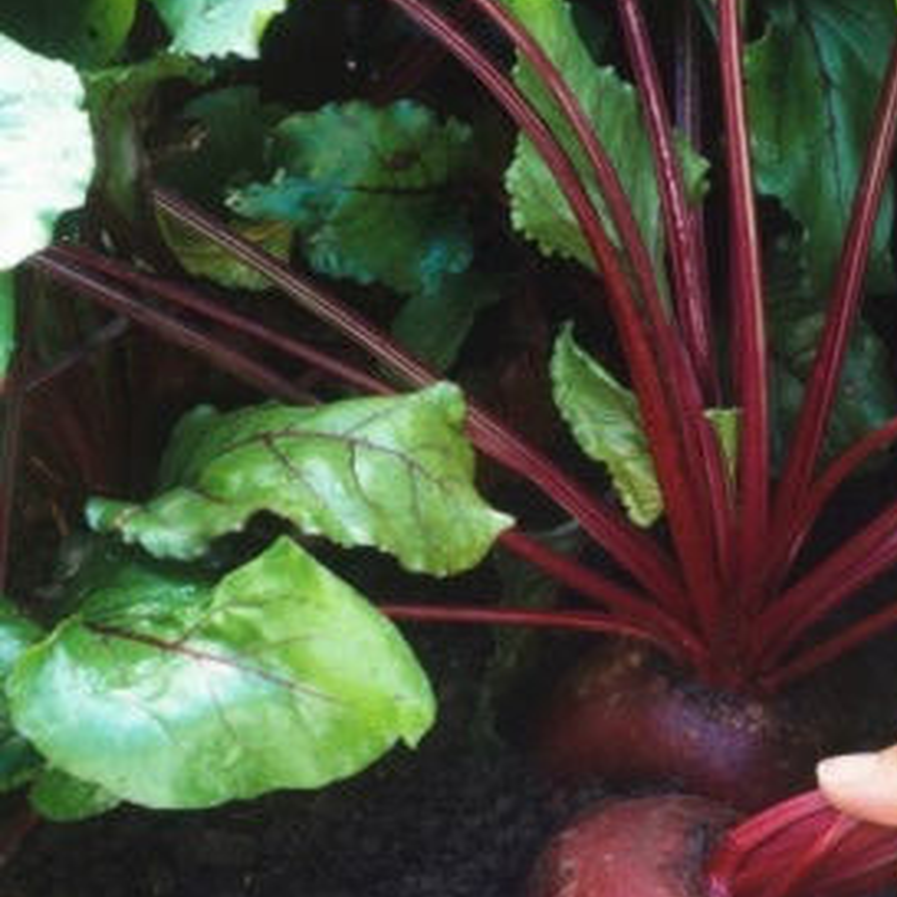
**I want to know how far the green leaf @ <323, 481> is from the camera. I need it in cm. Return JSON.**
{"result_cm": 89.7}

